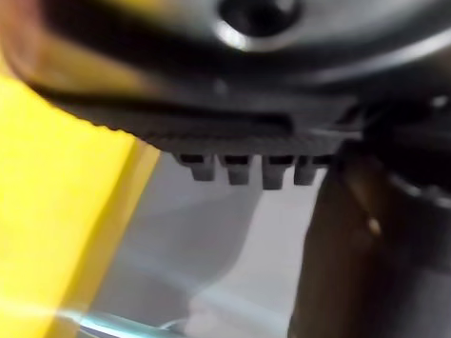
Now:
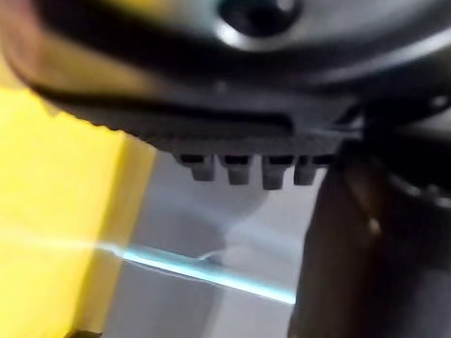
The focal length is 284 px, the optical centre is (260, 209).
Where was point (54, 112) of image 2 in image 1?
[44, 212]
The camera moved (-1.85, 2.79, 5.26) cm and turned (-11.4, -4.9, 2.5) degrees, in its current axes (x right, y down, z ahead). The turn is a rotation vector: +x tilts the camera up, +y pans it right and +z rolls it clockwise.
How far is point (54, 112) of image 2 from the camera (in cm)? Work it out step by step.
Match in image 1: (44, 212)
Lens distortion: small
Corrected for the turn = (44, 212) rotated by (11.4, 4.9, -2.5) degrees = (77, 165)
Parallax in y = 165 - 112 = 53 px
Pixels from centre = 165 - 209 = -44 px
Depth = (focal length * move down - pixels from centre * move ahead) / parallax = (284 * 2.79 - (-44) * 5.26) / 53 = (792.36 - (-231.44)) / 53 = 1023.8 / 53 = 19.3 cm
